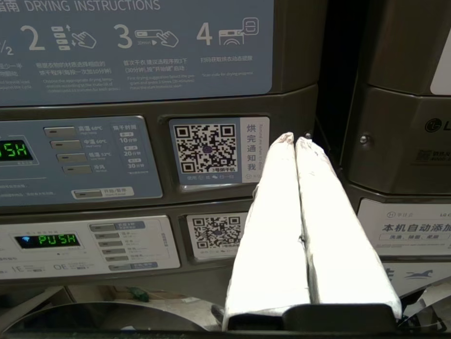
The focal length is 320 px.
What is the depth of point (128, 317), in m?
0.553
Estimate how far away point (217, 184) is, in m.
0.365
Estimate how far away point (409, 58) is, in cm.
29.4
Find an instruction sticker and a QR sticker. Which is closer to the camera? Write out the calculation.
Instruction sticker: at (436, 229), depth ≈ 43.1 cm
QR sticker: at (205, 141), depth ≈ 32.8 cm
Compare the depths: 32.8 < 43.1
Closer to the camera: QR sticker
